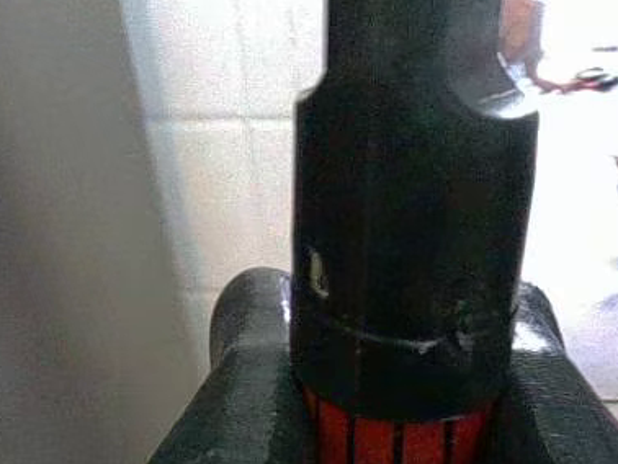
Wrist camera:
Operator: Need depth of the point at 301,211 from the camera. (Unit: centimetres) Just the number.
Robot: 6.4
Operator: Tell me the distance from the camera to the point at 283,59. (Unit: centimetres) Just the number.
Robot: 73.9
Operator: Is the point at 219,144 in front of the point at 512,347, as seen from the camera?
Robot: Nope.
